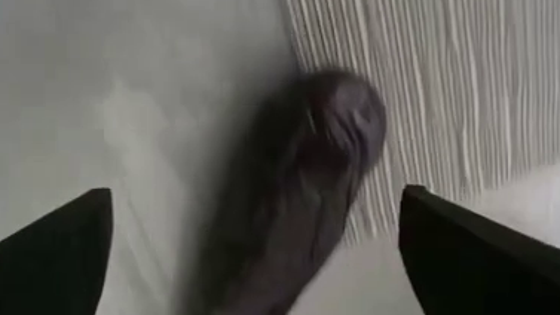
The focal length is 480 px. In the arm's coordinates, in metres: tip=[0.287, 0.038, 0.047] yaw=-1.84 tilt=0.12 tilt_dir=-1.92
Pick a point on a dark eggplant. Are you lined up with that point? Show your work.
Dark eggplant: at (290, 217)
Where the gripper would land: (232, 132)
Error right in the picture: about 0.014 m
Error up in the picture: about -0.017 m
Picture right, in the arm's axes = (cos(yaw), sin(yaw)) = (cos(-1.84), sin(-1.84)) = (-0.266, -0.964)
Picture up, in the arm's axes = (-sin(yaw), cos(yaw)) = (0.964, -0.266)
Move = error right * picture right + error up * picture up = 0.014 * (-0.266, -0.964) + (-0.017) * (0.964, -0.266) = (-0.020, -0.009) m
Target = tip + move = (0.287, 0.038) + (-0.020, -0.009) = (0.267, 0.029) m
Distance to move = sqrt((-0.020)^2 + (-0.009)^2) = 0.022 m
Lined up (within 0.02 m)? 0.022 >= 0.02, so no
